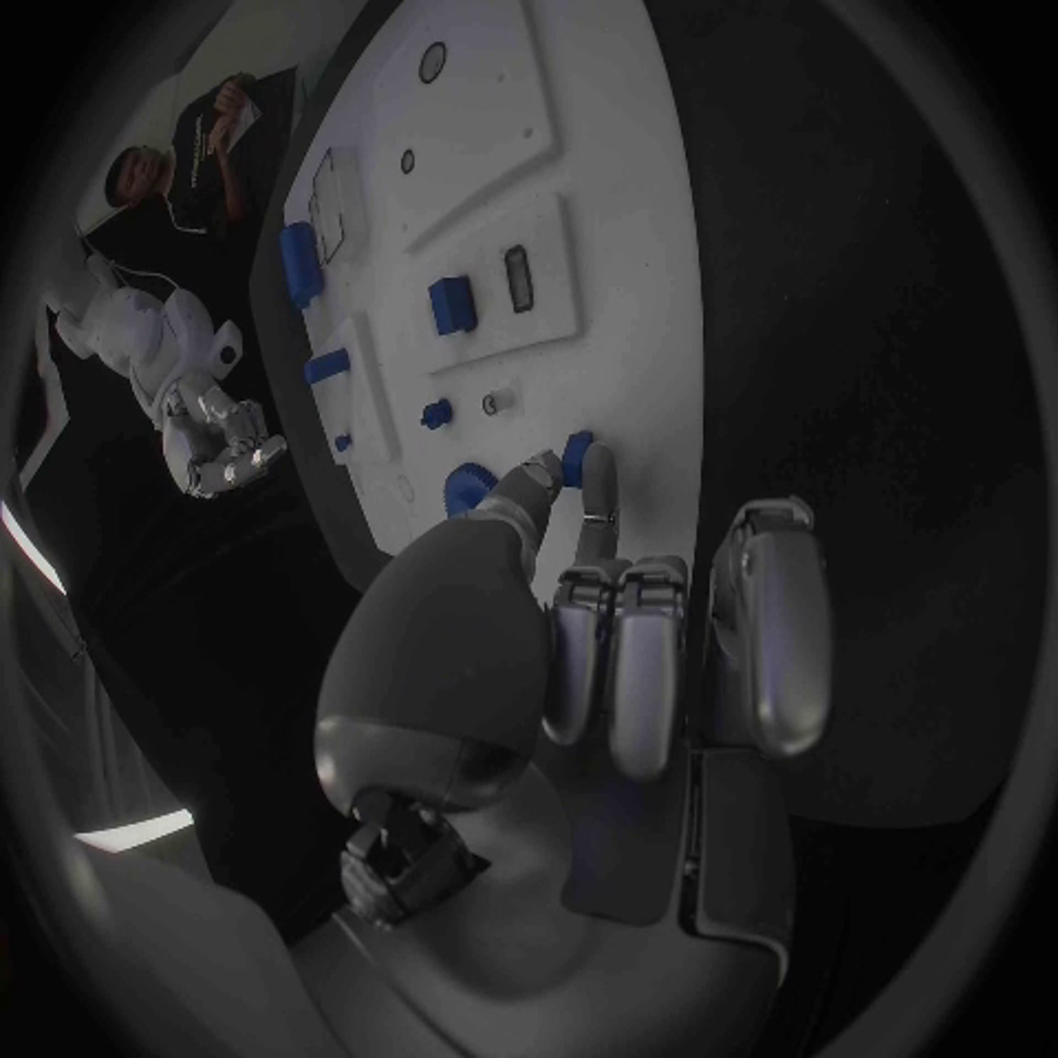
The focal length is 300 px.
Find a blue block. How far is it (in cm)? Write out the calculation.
Location: (452, 303)
Endpoints: (447, 278), (458, 329)
Apparent size = √((458 - 447)² + (329 - 278)²) = 52 px
Real size ≈ 2.3 cm
Depth = focal length · real size / apparent size = 300 · 2.3 / 52 = 13.3 cm
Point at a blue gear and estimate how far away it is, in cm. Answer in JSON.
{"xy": [468, 483], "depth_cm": 20.1}
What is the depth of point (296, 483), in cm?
57.2
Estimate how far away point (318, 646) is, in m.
0.698
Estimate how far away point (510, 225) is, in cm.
10.9
